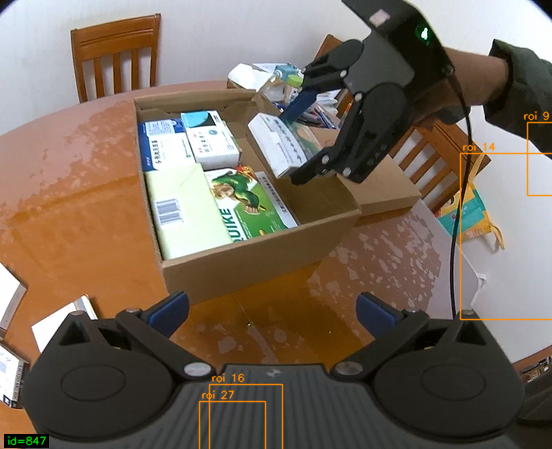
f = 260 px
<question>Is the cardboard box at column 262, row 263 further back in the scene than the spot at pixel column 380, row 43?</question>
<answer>Yes.</answer>
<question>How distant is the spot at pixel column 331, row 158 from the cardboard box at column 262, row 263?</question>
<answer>12.2 cm.</answer>
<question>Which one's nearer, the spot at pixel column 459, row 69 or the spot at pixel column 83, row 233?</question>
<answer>The spot at pixel column 459, row 69.</answer>
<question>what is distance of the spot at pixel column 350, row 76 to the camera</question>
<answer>19.1 cm.</answer>
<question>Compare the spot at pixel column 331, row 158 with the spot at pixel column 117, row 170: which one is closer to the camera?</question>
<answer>The spot at pixel column 331, row 158.</answer>
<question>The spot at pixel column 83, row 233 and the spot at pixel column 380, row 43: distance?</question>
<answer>39.8 cm.</answer>
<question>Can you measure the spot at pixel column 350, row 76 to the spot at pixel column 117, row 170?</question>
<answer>36.2 cm.</answer>
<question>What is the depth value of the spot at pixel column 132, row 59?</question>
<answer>77.3 cm.</answer>
